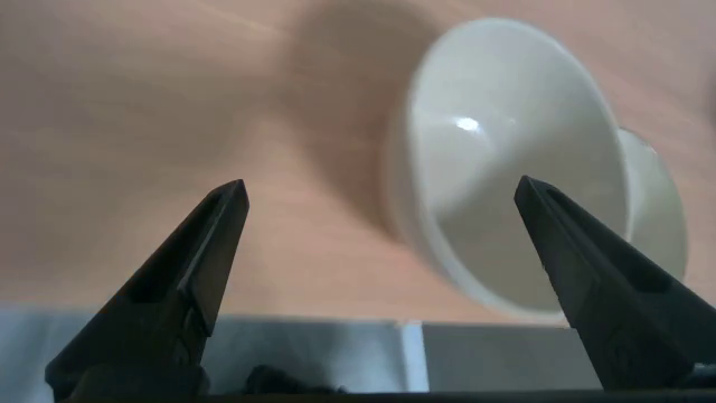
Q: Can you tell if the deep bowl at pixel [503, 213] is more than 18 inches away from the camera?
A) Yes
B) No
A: B
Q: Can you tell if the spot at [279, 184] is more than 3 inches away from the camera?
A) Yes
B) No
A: A
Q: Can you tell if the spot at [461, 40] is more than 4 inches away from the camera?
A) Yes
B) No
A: A
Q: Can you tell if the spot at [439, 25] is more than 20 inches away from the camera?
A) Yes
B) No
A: B
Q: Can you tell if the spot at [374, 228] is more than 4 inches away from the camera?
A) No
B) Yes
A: B
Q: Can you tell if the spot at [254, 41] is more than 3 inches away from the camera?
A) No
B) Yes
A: B
